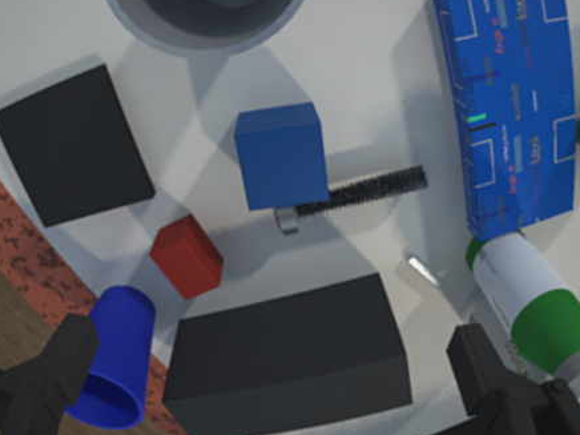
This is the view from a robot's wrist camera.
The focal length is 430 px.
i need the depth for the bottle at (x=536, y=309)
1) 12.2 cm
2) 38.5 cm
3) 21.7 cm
3)
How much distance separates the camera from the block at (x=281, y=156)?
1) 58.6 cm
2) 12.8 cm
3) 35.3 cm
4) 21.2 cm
4)
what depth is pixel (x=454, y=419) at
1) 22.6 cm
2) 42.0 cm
2)
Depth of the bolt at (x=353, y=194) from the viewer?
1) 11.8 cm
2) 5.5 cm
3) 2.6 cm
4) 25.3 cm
4)
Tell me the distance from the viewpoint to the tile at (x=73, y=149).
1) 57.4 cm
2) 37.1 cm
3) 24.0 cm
3)
